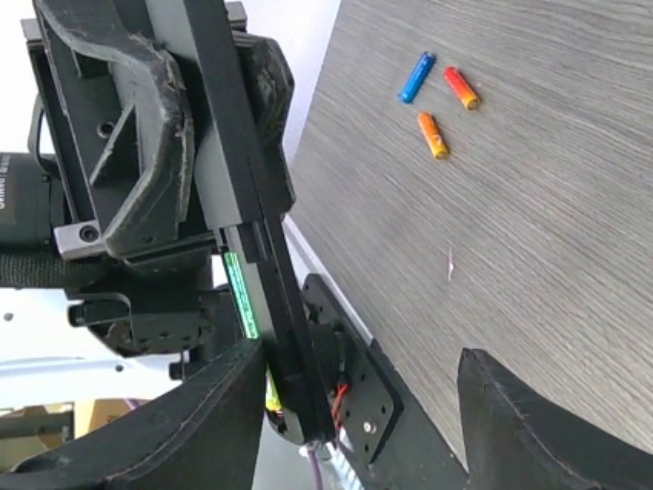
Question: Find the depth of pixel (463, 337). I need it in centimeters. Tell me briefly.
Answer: From where the picture was taken, pixel (463, 337) is about 39.6 cm away.

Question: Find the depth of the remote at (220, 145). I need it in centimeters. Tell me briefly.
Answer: From where the picture was taken, the remote at (220, 145) is about 13.1 cm away.

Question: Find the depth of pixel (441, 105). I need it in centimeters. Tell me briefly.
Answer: From where the picture was taken, pixel (441, 105) is about 44.7 cm away.

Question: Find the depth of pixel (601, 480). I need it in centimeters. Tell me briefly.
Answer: From where the picture was taken, pixel (601, 480) is about 6.3 cm away.

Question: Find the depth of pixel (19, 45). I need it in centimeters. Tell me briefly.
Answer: From where the picture was taken, pixel (19, 45) is about 59.2 cm away.

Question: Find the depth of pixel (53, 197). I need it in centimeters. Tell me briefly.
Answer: From where the picture was taken, pixel (53, 197) is about 26.9 cm away.

